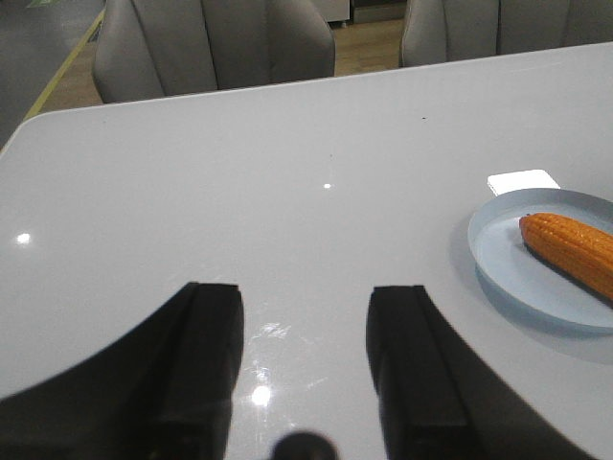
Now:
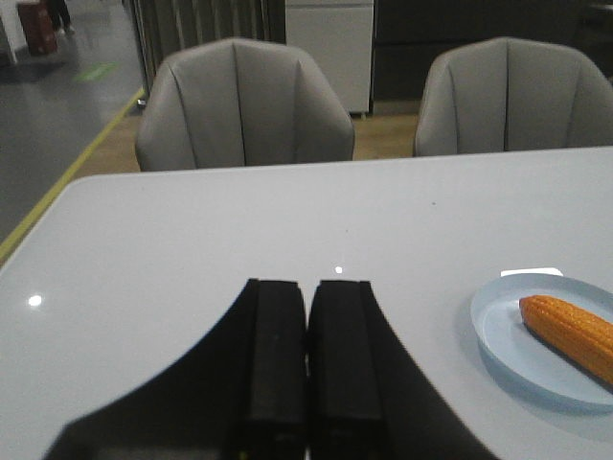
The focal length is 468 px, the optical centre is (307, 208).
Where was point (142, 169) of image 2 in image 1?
[103, 100]
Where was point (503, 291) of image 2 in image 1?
[501, 211]
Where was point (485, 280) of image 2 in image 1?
[481, 199]
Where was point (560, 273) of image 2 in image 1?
[561, 186]
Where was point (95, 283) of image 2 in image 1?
[60, 232]
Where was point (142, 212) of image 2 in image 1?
[106, 149]
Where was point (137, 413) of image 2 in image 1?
on the gripper
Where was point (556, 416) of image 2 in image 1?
[560, 341]
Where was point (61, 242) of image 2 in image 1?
[20, 189]
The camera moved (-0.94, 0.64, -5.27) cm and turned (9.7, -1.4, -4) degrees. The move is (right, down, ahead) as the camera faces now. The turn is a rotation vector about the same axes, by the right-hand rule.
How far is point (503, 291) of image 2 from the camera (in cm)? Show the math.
Match in image 1: (501, 211)
Lens distortion: small
With the camera's turn undone = (501, 211) rotated by (-9.7, 1.4, 4) degrees = (515, 306)
Parallax in y = 306 - 291 = 15 px
Pixels from centre = 306 - 208 = 98 px
Depth = (focal length · move down - pixels from centre · move ahead) / parallax = (468 · 0.64 - 98 · (-5.27)) / 15 = (299.52 - (-516.46)) / 15 = 815.98 / 15 = 54.4 cm
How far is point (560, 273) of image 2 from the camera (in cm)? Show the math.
Match in image 1: (561, 186)
Lens distortion: small
With the camera's turn undone = (561, 186) rotated by (-9.7, 1.4, 4) degrees = (577, 284)
Parallax in x = 577 - 560 = 17 px
Pixels from centre = 577 - 307 = 270 px
Depth = (focal length · move right - pixels from centre · move ahead) / parallax = (468 · (-0.94) - 270 · (-5.27)) / 17 = (-439.92 - (-1422.9)) / 17 = 982.98 / 17 = 57.8 cm
